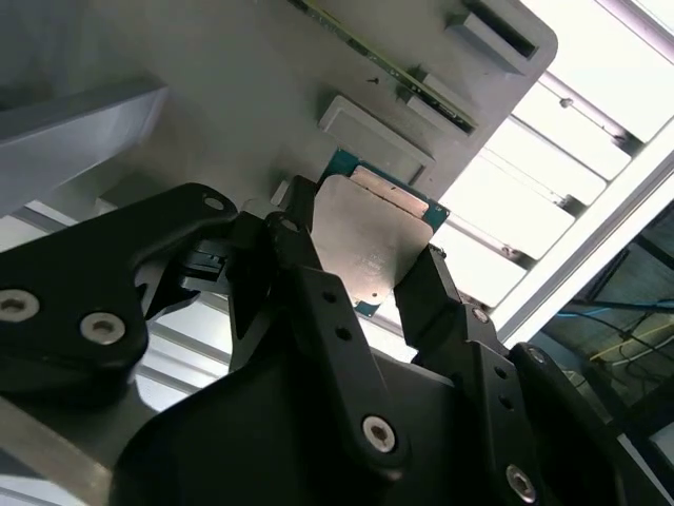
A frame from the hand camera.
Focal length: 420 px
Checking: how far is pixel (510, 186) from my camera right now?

Roughly 22.3 cm from the viewpoint.

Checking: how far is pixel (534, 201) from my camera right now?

Roughly 22.7 cm from the viewpoint.

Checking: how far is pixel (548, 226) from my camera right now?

Roughly 23.4 cm from the viewpoint.

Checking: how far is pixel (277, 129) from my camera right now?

Roughly 20.3 cm from the viewpoint.

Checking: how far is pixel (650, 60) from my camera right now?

Roughly 19.5 cm from the viewpoint.

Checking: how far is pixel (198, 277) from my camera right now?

Roughly 10.6 cm from the viewpoint.

